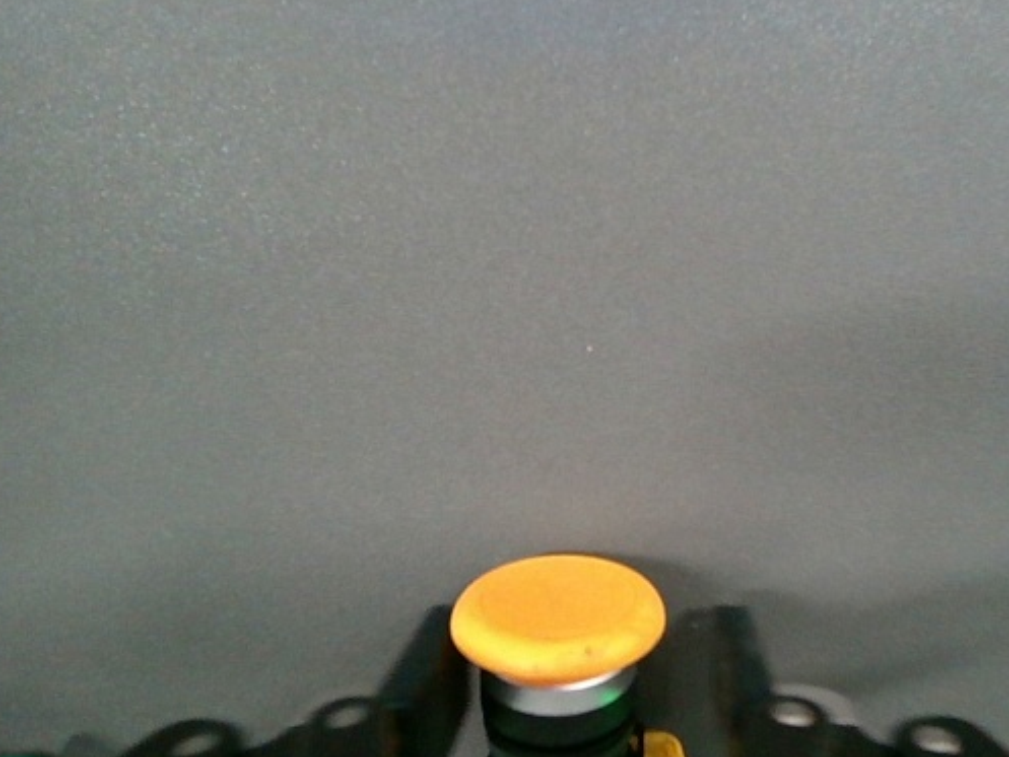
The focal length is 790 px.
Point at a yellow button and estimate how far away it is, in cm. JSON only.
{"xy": [559, 620], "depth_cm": 13.7}
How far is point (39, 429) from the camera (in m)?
0.163
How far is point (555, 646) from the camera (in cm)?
13.0
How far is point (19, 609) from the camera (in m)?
0.169
